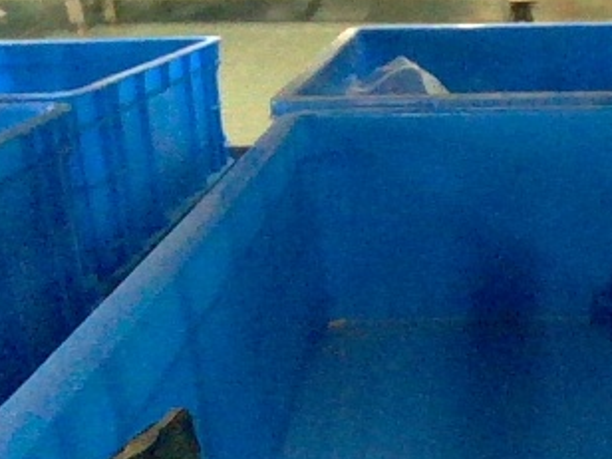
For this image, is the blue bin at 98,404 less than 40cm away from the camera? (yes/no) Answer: yes
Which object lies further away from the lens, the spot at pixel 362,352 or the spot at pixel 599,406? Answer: the spot at pixel 362,352
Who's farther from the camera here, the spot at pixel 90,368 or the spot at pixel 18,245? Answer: the spot at pixel 18,245
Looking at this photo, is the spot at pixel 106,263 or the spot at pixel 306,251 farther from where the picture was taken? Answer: the spot at pixel 106,263
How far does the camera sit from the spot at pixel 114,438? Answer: 24.8cm
